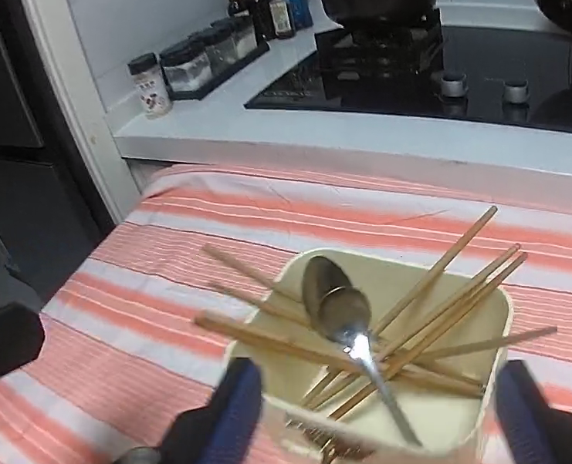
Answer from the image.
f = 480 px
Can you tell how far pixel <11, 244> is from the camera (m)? About 1.508 metres.
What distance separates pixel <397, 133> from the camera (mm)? About 593 millimetres.
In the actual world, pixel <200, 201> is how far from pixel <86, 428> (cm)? About 35.4 centimetres.
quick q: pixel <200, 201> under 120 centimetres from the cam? Yes.
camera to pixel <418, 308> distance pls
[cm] About 32.2 centimetres.
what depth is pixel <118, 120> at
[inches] About 33.2 inches.
